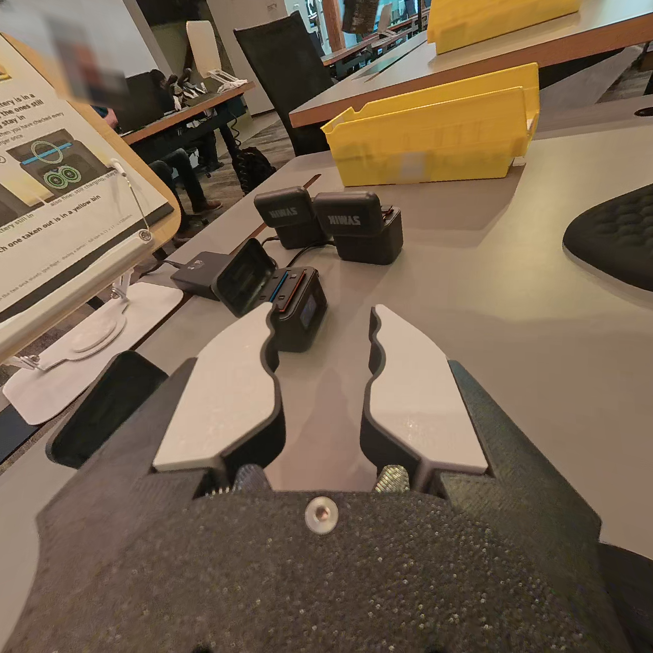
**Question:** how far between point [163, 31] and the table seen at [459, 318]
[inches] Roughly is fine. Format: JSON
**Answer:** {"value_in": 253}

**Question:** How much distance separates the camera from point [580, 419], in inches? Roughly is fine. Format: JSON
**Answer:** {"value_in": 7}

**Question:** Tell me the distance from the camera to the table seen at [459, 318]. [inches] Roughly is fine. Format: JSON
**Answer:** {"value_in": 10}

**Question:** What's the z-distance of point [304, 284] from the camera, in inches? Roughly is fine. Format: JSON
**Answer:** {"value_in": 10}

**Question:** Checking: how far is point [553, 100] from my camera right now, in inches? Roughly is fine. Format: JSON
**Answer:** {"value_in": 20}

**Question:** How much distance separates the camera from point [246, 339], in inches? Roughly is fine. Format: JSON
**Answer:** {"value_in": 4}

